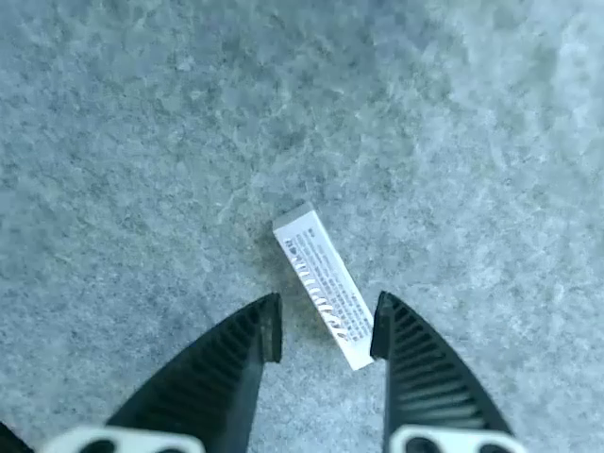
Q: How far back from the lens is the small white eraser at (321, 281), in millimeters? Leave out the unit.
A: 142
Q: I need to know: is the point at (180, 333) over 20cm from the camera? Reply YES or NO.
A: NO
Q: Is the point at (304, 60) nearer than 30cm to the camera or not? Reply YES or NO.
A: YES
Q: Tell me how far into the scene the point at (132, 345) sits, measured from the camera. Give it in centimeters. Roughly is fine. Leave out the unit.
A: 16
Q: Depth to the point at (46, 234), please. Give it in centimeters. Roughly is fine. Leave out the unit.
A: 15
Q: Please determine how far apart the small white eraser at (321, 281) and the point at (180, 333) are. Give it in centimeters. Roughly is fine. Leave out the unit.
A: 6
